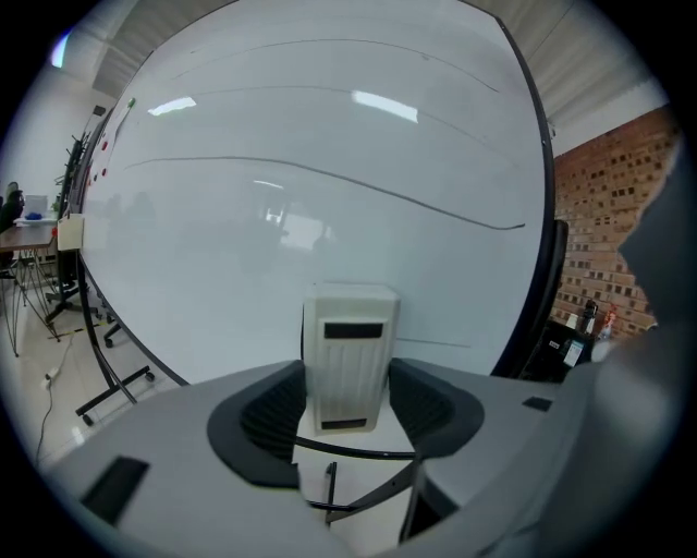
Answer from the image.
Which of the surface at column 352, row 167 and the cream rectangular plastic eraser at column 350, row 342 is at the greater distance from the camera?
the surface at column 352, row 167
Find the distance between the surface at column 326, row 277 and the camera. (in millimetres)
132 millimetres
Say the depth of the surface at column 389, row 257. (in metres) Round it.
0.13 metres
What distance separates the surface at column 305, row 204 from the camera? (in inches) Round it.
5 inches
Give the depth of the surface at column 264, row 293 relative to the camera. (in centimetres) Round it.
14 centimetres
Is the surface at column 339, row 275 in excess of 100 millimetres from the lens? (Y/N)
Y
